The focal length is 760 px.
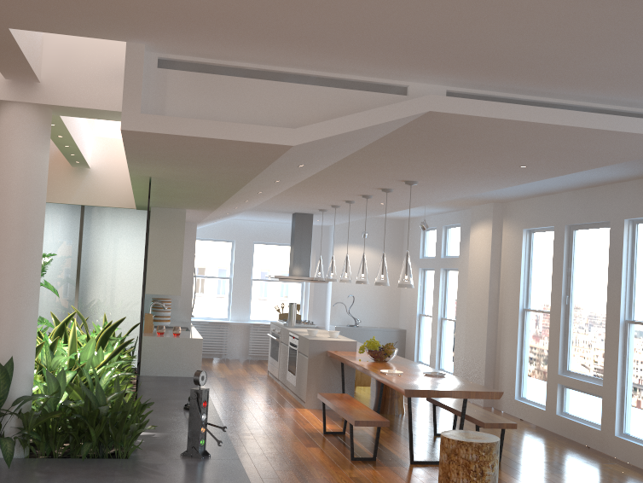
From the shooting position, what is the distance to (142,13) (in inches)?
131

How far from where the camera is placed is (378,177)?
688 centimetres

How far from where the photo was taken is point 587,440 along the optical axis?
7864 millimetres

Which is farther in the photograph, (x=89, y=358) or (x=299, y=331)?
(x=299, y=331)

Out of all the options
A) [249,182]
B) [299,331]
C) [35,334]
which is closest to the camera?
[35,334]

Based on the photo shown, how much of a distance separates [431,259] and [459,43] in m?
9.17

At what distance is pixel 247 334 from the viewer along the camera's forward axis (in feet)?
45.2

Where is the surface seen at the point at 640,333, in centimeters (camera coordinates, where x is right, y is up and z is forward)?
(305, -88, 728)

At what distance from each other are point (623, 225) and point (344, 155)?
3402 millimetres

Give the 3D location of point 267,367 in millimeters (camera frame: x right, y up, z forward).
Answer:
(-920, -2132, 12783)

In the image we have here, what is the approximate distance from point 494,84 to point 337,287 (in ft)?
31.5

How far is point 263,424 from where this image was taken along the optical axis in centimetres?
795

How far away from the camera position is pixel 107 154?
8956mm

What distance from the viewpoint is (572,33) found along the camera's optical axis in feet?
10.8

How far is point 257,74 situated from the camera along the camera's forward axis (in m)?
4.08

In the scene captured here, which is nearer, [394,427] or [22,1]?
[22,1]

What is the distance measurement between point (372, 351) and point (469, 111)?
174 inches

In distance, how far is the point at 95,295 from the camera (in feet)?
29.4

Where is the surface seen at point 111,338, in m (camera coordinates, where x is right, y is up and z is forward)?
(-2.05, -0.94, 7.32)

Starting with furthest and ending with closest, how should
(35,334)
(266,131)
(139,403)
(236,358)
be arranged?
(236,358) > (139,403) > (35,334) > (266,131)

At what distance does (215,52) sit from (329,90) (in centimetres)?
66

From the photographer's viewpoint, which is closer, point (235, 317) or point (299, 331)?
point (299, 331)

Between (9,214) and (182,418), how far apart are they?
2332mm
